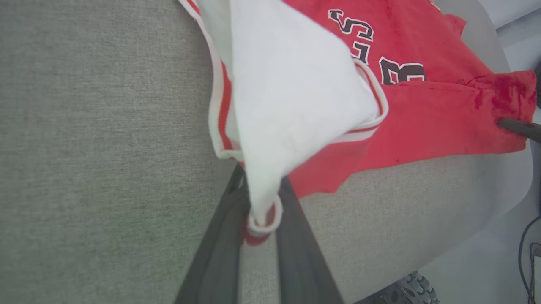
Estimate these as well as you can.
[request] How far back from point (62, 283) is point (394, 164) along the optical axis?
[reply] 10.4 centimeters
[request] How far back from point (42, 115) is point (402, 137) along the optical axis?
[reply] 10.5 centimeters
[request] How far back from point (45, 293) is point (417, 43) along the optical axis?
[reply] 15.3 centimeters
[request] How far off is point (64, 239) from whoever took this picture?
[reply] 11.2 centimeters
[request] What is the distance between point (402, 137) and point (417, 43), measured point to point?
[reply] 13.6 centimeters
